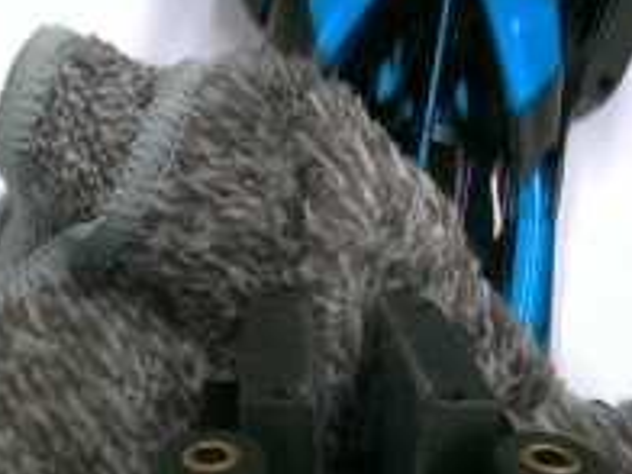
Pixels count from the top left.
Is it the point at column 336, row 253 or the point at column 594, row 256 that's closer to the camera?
The point at column 336, row 253, by the look of it.
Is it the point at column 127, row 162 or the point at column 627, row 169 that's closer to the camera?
The point at column 127, row 162, by the look of it.
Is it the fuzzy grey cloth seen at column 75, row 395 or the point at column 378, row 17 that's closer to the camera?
The fuzzy grey cloth seen at column 75, row 395, by the look of it.
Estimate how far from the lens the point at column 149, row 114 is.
Roughly 0.097 m.
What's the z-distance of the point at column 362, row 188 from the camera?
Around 0.098 m.
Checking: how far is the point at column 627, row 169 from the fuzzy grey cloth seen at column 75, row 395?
Somewhere around 0.141 m.
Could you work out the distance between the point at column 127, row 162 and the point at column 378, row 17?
Looks like 0.073 m.
